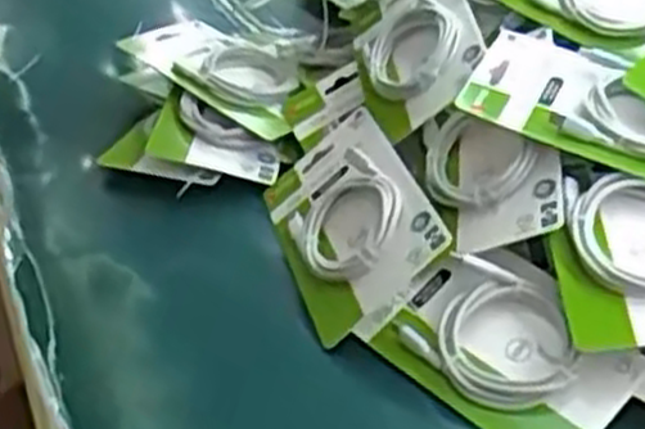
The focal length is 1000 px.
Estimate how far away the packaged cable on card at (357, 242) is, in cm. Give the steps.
Edges: (298, 161), (399, 310)
True span ≈ 12.0 cm
Span in the image = √((399 − 298)² + (310 − 161)²) = 180 px
Distance = focal length × true span ÷ span in the image = 1000 × 12.0 ÷ 180 = 66.7 cm
